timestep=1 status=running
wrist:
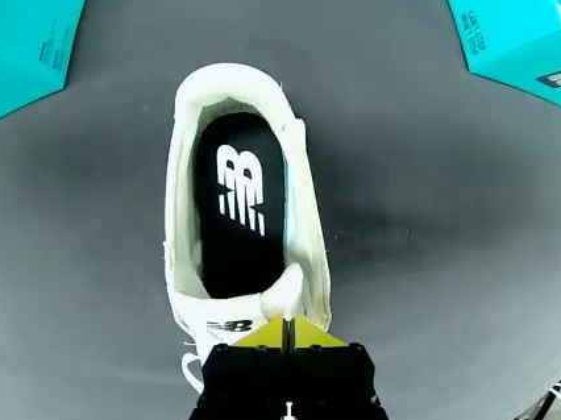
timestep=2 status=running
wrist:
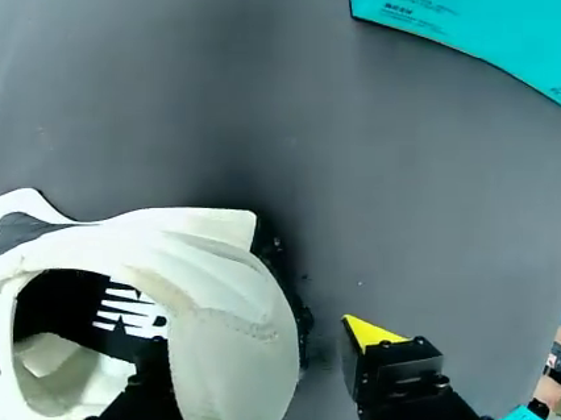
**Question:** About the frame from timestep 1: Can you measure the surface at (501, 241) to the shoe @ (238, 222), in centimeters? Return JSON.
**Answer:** {"estimate_cm": 28.9}

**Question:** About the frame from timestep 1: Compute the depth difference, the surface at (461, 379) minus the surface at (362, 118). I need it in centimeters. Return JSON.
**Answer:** {"estimate_cm": 4.6}

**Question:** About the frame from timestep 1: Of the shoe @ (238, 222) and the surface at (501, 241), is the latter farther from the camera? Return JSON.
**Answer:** {"estimate": true}

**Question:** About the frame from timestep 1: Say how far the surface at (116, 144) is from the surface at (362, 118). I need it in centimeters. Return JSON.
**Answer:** {"estimate_cm": 20.9}

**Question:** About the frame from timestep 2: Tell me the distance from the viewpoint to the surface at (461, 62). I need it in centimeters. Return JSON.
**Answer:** {"estimate_cm": 16.3}

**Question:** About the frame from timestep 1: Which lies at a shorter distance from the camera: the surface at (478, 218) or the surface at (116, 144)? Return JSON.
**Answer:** {"estimate": "surface at (116, 144)"}

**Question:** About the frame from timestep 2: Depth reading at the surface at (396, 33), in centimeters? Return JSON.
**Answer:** {"estimate_cm": 15.6}

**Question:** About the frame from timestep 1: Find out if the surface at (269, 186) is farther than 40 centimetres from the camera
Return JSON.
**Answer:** {"estimate": false}

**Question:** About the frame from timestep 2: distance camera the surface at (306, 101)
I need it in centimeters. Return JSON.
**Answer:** {"estimate_cm": 15.1}

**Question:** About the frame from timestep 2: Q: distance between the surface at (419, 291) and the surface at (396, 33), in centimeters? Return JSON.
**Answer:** {"estimate_cm": 18.3}

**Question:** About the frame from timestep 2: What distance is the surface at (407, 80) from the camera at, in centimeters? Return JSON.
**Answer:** {"estimate_cm": 15.8}

